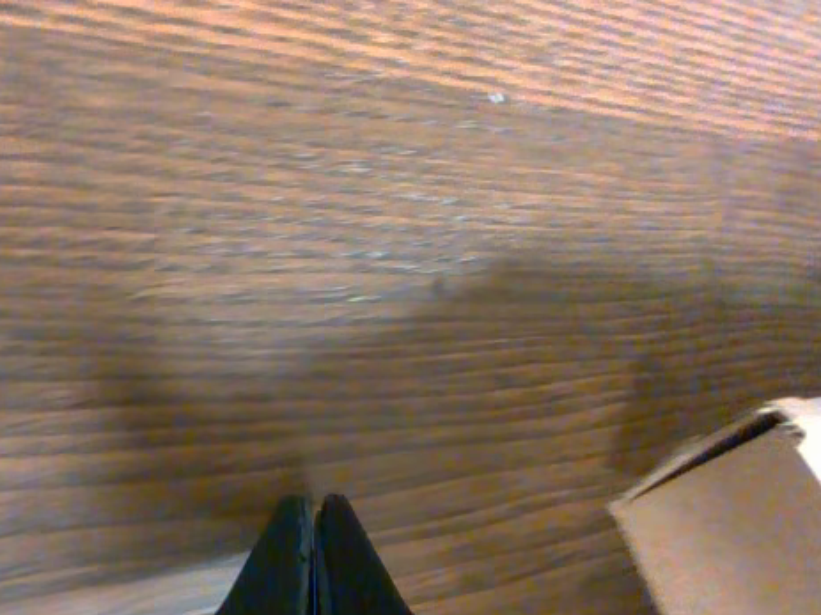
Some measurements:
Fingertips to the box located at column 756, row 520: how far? 7.5 cm
